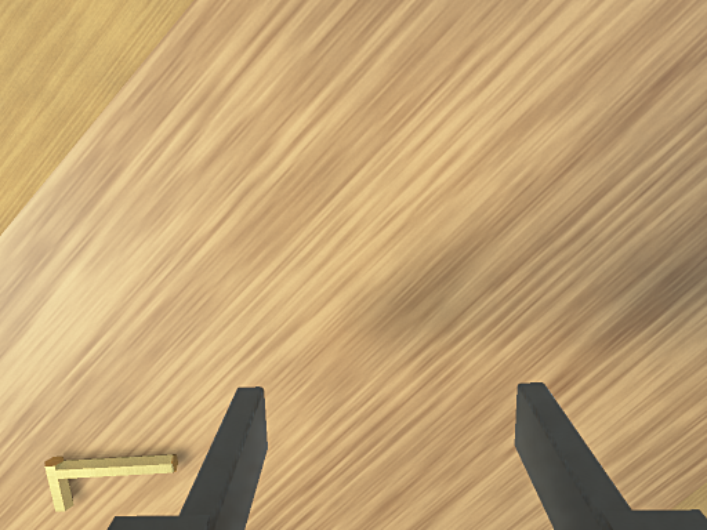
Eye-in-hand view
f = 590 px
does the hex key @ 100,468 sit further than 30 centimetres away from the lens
No
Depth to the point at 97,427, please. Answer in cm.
22.1 centimetres
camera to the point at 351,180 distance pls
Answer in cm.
19.5 centimetres
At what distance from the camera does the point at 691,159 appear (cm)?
19.2 centimetres
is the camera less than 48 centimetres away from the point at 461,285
Yes
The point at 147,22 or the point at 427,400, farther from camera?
The point at 427,400
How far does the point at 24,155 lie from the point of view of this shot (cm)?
19.6 centimetres
